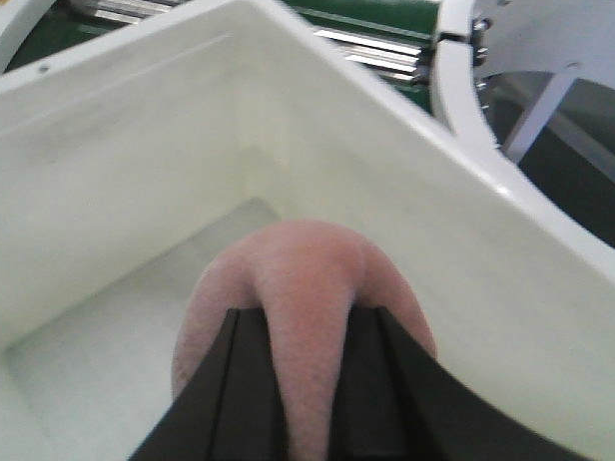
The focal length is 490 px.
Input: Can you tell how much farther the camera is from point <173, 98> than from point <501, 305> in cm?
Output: 6.1
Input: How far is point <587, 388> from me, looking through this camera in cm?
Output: 23.6
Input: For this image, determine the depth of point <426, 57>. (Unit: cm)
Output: 63.2
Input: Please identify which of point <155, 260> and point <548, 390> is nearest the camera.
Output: point <548, 390>
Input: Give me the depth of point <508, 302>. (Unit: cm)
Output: 25.4
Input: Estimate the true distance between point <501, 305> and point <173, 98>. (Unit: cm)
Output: 23.4
